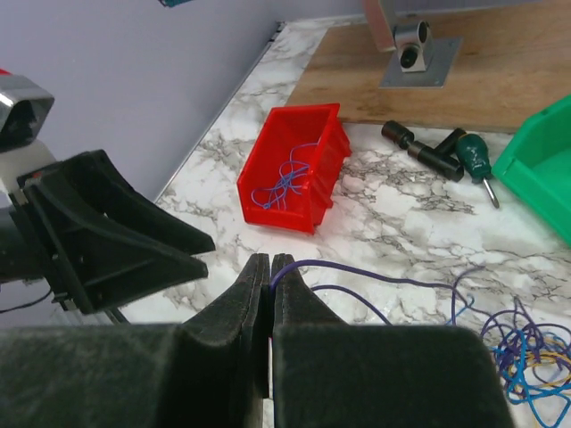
> Can you tell how far the surface at (409, 152) is from the camera? Roughly is fine. Tell me briefly.
Roughly 47cm from the viewpoint.
> Is the distance from the camera to the red plastic bin seen at (312, 196) greater than the distance to the surface at (281, 14)? (yes/no)
No.
> Say which is nearer to the lens: the surface at (553, 385) or the surface at (150, 114). Tell me briefly.
The surface at (553, 385) is nearer the lens.
> How far is the surface at (186, 37) from me, looking through this camera? Roughly is fine. Tell me briefly.
Roughly 71cm from the viewpoint.
> distance from camera to the surface at (545, 292)? Roughly is fine. Tell me briefly.
Estimated at 34cm.
